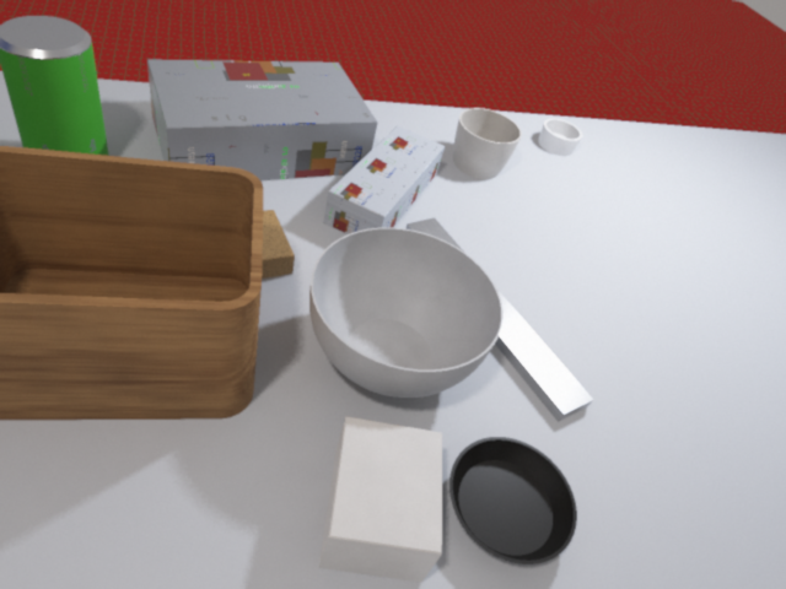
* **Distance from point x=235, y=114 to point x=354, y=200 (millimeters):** 135 millimetres
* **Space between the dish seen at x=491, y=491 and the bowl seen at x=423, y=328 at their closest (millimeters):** 40 millimetres
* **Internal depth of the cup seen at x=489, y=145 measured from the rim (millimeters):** 48 millimetres
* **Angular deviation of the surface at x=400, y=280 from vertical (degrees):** 32°
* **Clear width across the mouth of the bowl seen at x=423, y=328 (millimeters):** 134 millimetres
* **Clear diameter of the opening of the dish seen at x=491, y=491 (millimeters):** 81 millimetres
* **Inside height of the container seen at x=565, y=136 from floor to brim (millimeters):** 18 millimetres
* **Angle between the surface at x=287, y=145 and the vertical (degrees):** 0°
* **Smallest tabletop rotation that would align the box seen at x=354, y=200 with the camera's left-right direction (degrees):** 65°
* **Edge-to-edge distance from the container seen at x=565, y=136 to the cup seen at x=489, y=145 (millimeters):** 79 millimetres
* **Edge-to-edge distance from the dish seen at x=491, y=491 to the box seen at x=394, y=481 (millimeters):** 12 millimetres
